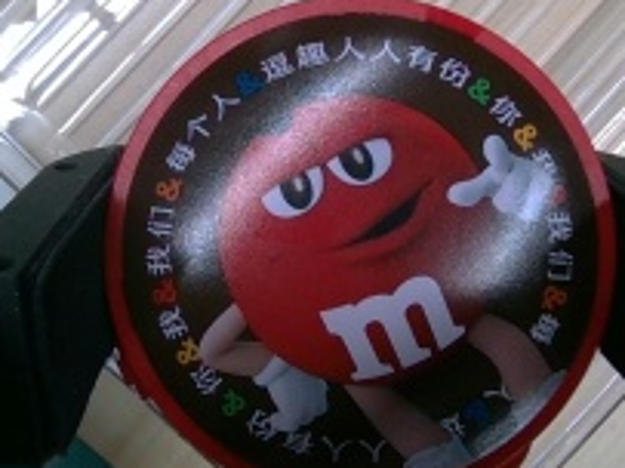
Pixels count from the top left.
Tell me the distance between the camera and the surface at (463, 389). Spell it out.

seven centimetres

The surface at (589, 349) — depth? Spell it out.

eight centimetres

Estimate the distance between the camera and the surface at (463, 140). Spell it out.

seven centimetres

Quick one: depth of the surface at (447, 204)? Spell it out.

seven centimetres

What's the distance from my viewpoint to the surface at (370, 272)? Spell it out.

seven centimetres

